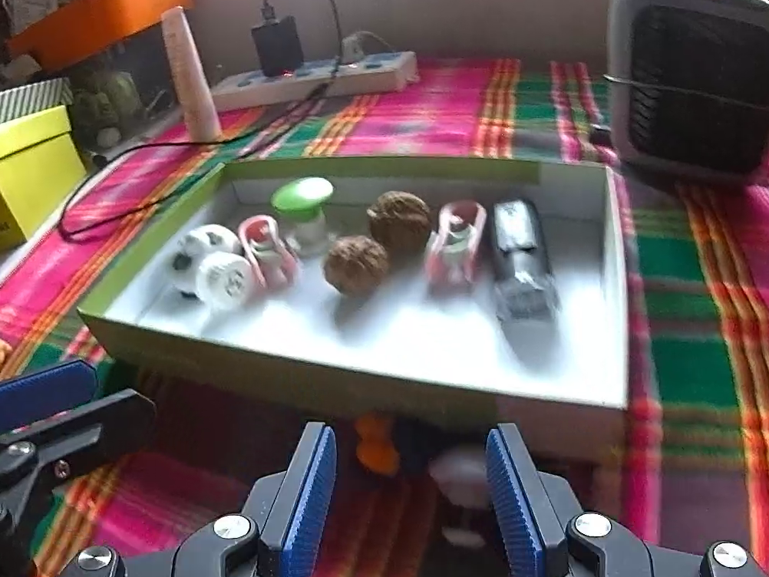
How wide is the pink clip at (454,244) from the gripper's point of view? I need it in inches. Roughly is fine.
1 inch, roughly.
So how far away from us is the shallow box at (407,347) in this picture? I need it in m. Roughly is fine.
0.20 meters, roughly.
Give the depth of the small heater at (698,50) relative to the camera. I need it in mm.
The camera is 201 millimeters from the small heater at (698,50).
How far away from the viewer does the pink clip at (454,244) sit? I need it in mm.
The camera is 219 millimeters from the pink clip at (454,244).
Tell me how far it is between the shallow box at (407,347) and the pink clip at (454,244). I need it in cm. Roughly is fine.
About 6 centimeters, straight-line.
